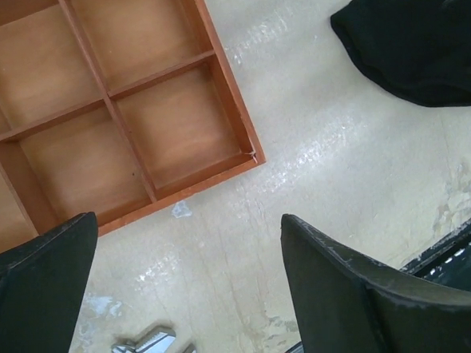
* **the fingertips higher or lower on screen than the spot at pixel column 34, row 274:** higher
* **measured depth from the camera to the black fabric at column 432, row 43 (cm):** 31.0
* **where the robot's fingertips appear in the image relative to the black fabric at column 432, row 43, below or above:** below
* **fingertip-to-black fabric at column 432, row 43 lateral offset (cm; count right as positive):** +21.4
